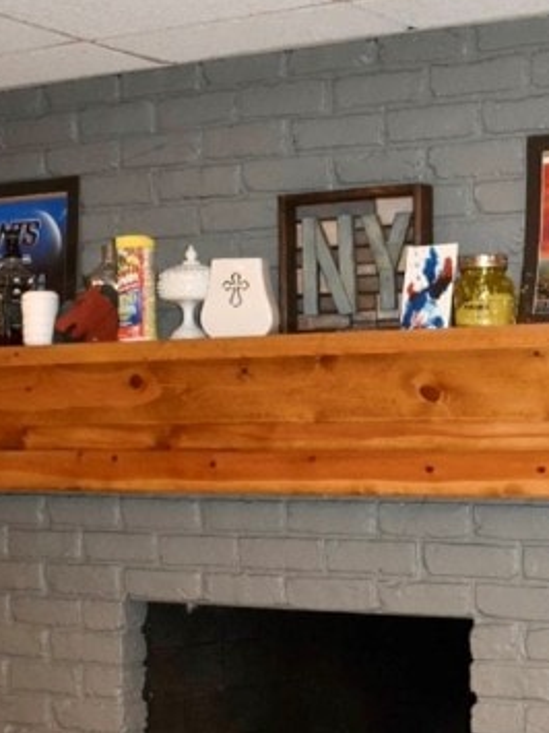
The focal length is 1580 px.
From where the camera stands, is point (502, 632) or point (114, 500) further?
point (114, 500)

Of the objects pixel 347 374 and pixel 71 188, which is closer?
pixel 347 374

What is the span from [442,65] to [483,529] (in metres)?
0.89

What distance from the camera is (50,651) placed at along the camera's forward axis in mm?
3599

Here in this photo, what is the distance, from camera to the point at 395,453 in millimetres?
2950

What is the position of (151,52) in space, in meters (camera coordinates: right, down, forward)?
(-0.25, -0.63, 3.28)

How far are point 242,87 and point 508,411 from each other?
0.97m

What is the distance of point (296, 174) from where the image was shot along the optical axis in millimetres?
3253

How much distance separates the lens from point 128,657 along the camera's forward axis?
350cm

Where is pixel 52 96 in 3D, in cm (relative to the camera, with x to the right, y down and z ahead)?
(-49, -60, 362)

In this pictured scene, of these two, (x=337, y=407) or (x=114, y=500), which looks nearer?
(x=337, y=407)

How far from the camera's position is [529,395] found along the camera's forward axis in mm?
2778

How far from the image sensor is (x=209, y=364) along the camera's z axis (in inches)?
124

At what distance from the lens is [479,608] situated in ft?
9.85

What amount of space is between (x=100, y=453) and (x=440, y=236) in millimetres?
854

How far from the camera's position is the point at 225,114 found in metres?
3.36

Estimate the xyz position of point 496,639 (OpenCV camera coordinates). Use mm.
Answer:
(426, 522, 2980)

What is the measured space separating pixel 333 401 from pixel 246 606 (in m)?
0.60

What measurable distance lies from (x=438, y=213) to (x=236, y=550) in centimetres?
83

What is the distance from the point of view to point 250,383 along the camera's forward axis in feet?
10.2

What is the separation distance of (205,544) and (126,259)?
2.05 feet
